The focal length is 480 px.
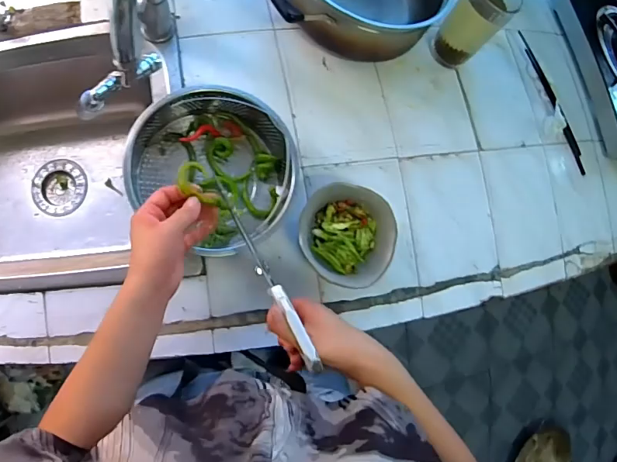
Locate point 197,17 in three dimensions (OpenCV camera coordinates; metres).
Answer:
(-0.160, -0.335, 0.682)

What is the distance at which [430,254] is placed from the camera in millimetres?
709

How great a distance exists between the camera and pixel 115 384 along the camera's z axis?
1.284 feet

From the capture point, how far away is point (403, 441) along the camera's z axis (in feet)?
1.28

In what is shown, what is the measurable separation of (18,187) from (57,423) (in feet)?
1.94

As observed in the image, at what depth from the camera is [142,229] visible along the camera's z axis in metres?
0.45

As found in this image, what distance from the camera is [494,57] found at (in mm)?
782

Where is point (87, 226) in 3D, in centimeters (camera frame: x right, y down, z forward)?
(-40.4, -0.6, 81.3)

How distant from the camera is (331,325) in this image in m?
0.48

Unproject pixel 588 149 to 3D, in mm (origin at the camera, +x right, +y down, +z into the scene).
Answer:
(565, -143, 816)

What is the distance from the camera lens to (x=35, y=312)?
0.57 metres

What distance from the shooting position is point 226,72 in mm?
672

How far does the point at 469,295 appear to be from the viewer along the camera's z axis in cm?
70.9
